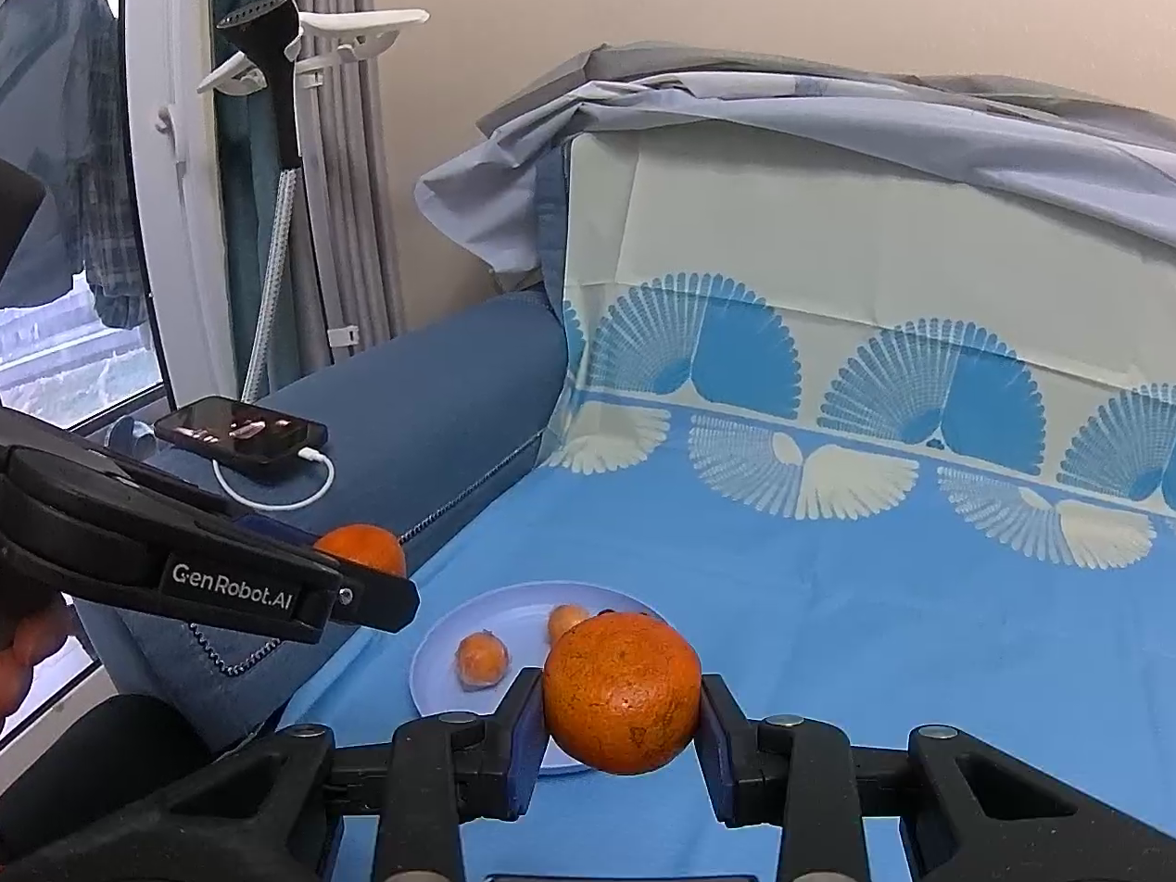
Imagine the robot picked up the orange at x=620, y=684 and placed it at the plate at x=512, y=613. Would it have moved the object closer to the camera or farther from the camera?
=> farther
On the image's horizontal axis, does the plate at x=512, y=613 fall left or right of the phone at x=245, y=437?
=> right
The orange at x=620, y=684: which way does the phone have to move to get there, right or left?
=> right
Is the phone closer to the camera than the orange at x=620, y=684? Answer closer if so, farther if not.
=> farther
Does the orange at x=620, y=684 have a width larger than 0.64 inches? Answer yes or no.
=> Yes
